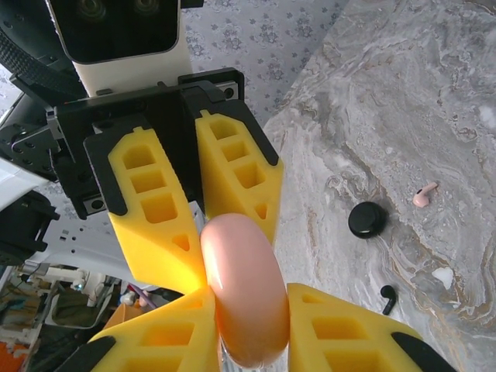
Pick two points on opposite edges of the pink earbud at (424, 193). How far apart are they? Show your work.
Actual size ≈ 2.9 cm
Edges: (418, 206), (429, 183)
Size in pixels = sqrt((429 - 418)^2 + (206 - 183)^2) = 25 px
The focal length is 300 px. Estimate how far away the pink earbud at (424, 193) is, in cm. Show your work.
Depth = focal length * actual size / size in pixels = 300 * 2.9 / 25 = 34.8 cm
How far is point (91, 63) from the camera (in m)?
0.115
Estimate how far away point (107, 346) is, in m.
0.061
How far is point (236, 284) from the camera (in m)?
0.079
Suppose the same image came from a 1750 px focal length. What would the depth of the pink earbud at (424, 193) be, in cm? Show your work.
Depth = focal length * actual size / size in pixels = 1750 * 2.9 / 25 = 203.0 cm
